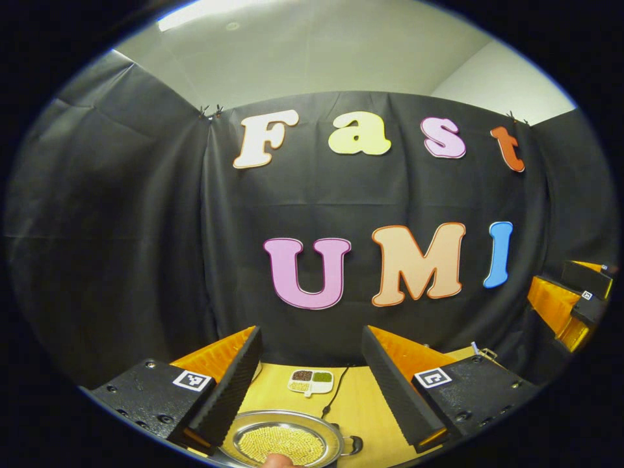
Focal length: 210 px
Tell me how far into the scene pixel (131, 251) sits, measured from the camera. Approximately 38.7 cm.
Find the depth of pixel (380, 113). Approximately 61.9 cm.
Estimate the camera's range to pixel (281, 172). Approximately 65.9 cm.
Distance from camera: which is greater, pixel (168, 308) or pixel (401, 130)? Pixel (401, 130).
